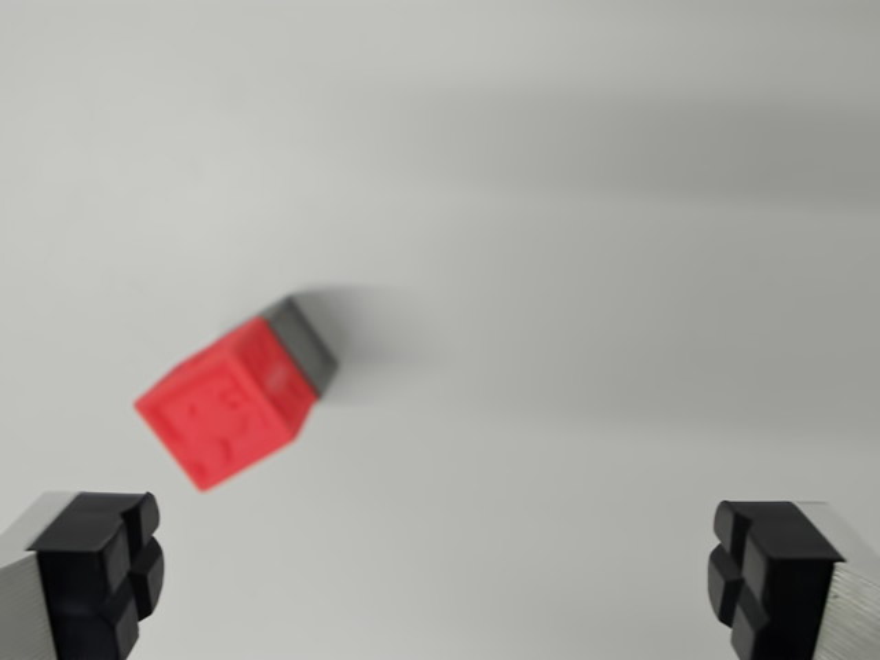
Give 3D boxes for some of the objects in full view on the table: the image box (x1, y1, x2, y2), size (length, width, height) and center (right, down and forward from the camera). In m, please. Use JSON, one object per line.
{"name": "red block", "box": [136, 318, 318, 490], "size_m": [0.058, 0.056, 0.105], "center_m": [-0.101, 0.026, 0.376]}

